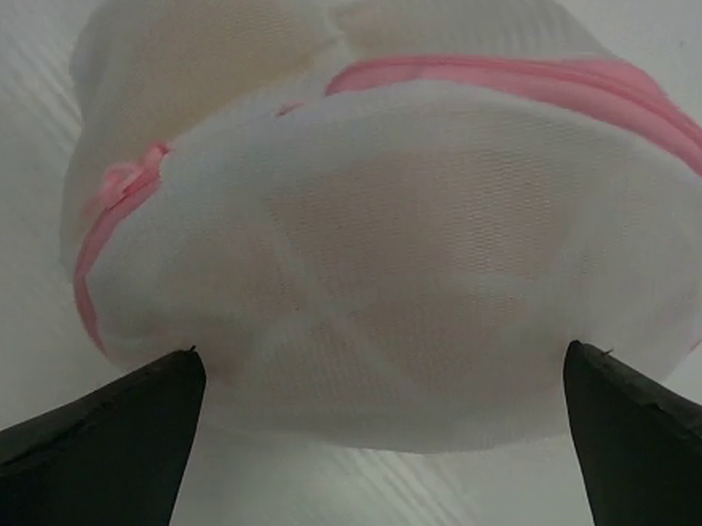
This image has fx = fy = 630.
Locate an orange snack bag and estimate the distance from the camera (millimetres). no orange snack bag in this image
